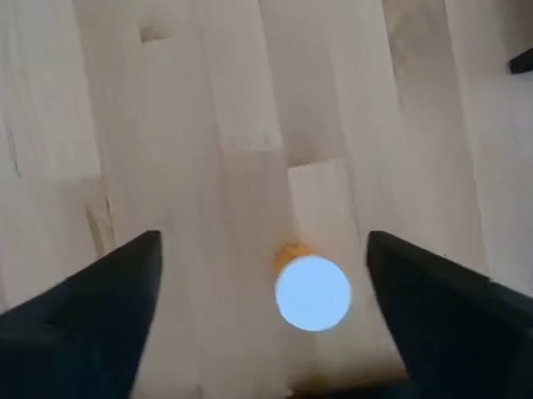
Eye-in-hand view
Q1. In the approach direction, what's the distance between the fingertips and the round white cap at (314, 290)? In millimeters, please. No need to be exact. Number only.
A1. 93

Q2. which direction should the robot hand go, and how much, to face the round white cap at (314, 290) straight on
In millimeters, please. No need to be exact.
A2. 37 right and 85 down

